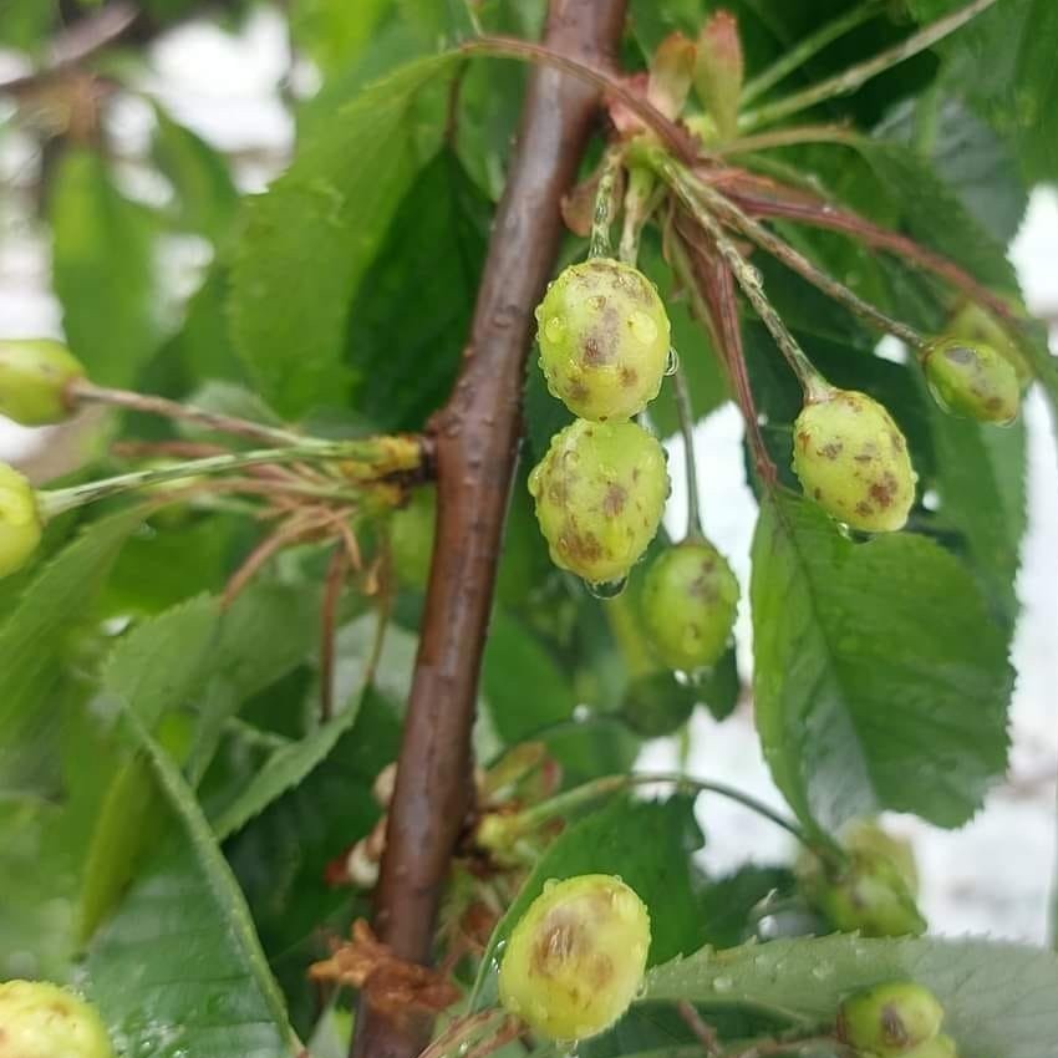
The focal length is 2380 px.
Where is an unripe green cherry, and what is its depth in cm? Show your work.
Position in the image: (599, 498)
Endpoints: (590, 583), (608, 425)
Apparent size = √((608 − 590)² + (583 − 425)²) = 159 px
Real size ≈ 1.1 cm
Depth = focal length × real size ÷ apparent size = 2380 × 1.1 ÷ 159 = 16.5 cm
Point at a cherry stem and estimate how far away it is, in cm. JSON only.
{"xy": [909, 45], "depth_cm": 19.3}
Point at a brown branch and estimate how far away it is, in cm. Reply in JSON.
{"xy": [509, 306], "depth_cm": 19.5}
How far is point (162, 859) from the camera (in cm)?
19.2
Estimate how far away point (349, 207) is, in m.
0.22
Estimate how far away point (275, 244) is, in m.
0.21
